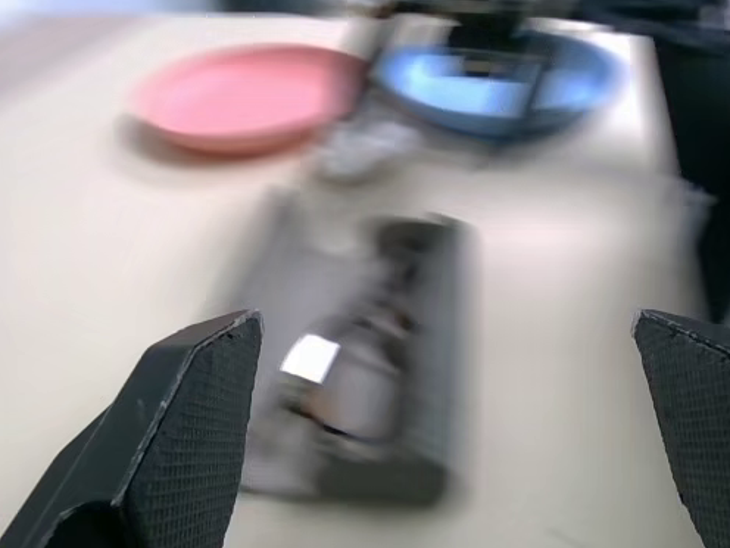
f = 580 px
distance from camera to the point at x=227, y=475 = 0.083 m
distance from camera to the point at x=458, y=367 = 0.250 m
distance from camera to the point at x=652, y=358 = 0.095 m
distance from camera to the point at x=445, y=318 = 0.260 m
